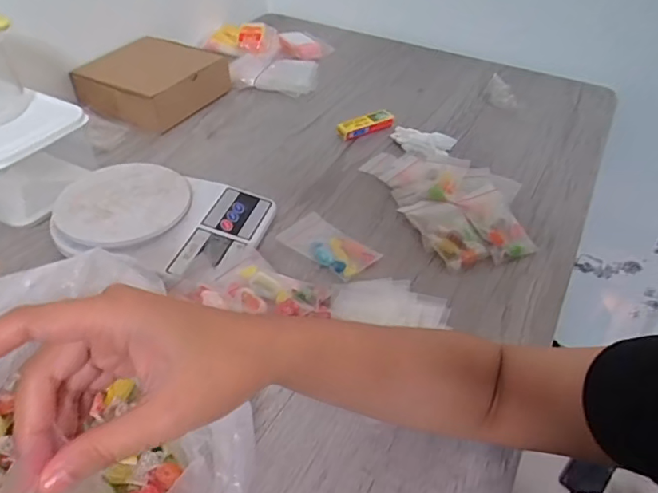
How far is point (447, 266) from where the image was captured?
0.510 metres

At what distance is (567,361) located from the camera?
0.323 m

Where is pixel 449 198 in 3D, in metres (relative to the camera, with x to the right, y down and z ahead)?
(0.131, -0.052, 0.550)

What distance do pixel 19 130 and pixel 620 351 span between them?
0.571 m

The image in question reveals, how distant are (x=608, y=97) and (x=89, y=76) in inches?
30.87

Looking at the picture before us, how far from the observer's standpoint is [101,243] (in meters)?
0.482

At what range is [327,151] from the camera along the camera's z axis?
26.59 inches

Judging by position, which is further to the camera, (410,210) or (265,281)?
(410,210)

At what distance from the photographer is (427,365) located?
301mm

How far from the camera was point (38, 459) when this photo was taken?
0.643 ft

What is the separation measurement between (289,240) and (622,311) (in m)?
0.920

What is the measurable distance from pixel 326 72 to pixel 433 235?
407 millimetres

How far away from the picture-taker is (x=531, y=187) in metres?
0.607

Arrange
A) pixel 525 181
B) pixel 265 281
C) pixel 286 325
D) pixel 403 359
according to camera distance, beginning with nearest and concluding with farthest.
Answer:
pixel 286 325, pixel 403 359, pixel 265 281, pixel 525 181

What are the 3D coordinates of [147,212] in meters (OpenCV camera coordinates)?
(-0.186, -0.035, 0.521)

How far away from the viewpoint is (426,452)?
367mm

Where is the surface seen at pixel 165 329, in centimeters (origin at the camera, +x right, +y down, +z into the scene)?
(-6.8, 3.5, 21.1)

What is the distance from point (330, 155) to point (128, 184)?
254 mm

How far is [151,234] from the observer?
0.502 metres

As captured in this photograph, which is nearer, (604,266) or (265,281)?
(265,281)

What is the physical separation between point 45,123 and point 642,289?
1.107m

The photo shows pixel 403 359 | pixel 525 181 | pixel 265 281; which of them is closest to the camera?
pixel 403 359

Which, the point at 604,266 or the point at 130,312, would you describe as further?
the point at 604,266
